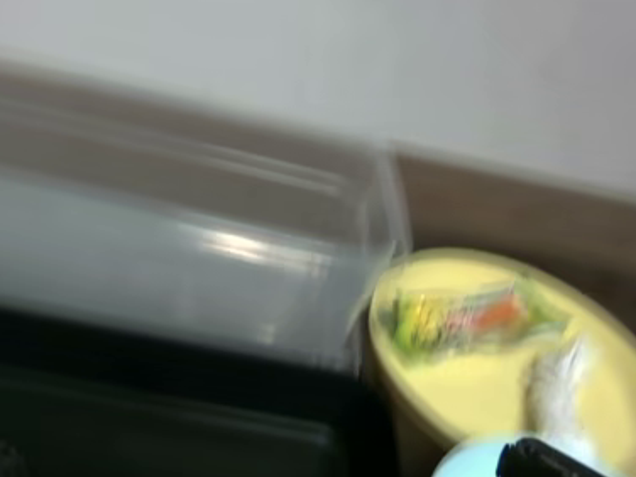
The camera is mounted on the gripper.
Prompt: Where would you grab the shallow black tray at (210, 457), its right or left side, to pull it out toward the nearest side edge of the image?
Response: left

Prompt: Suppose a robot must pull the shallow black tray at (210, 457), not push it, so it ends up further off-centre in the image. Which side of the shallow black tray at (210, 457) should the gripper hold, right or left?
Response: left

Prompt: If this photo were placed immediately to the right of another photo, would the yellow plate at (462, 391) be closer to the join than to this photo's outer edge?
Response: no

